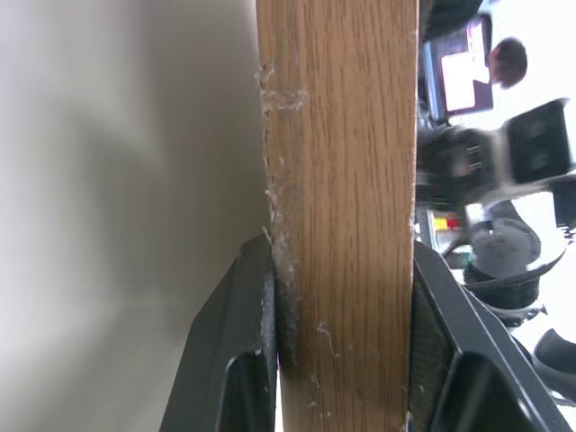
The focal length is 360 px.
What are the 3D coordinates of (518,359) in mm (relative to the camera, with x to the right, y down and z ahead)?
(38, 24, 58)

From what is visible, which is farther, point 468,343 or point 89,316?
point 89,316

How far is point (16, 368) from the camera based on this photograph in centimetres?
6.7

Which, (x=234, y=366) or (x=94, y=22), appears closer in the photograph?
(x=234, y=366)

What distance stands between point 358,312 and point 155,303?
0.183 ft

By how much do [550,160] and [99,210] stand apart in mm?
202

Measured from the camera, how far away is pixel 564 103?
0.174 meters

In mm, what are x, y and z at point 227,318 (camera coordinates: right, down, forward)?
(-11, 18, 63)

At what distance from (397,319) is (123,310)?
0.064 meters

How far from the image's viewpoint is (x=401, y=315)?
0.068 meters

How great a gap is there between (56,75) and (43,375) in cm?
6.5

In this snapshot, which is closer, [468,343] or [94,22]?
[468,343]

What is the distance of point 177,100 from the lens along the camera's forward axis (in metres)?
0.108

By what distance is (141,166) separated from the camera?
0.095 m

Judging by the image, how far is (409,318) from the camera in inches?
2.67

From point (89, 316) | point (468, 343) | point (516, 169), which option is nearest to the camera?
point (468, 343)

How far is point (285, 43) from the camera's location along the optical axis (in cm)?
6.4

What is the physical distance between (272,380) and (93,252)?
0.170 ft

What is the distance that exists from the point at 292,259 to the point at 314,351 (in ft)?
0.063

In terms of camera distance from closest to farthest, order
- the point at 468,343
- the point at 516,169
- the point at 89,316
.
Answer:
the point at 468,343 → the point at 89,316 → the point at 516,169

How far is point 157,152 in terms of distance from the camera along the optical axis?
0.100m

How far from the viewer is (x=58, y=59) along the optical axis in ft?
0.261

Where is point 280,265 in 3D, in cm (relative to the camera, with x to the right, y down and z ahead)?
(-0.2, 1.0, 7.0)
